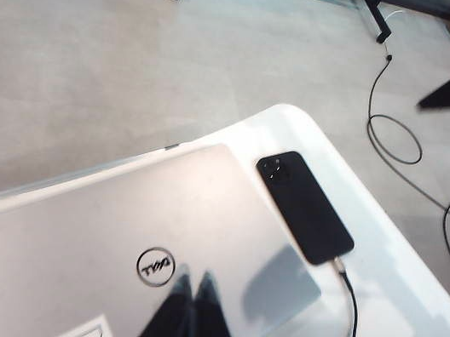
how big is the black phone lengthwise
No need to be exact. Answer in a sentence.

The maximum extent of the black phone is roughly 0.16 meters.

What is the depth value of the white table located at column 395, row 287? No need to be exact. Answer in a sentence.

The distance between the lens and the white table is 0.52 meters.

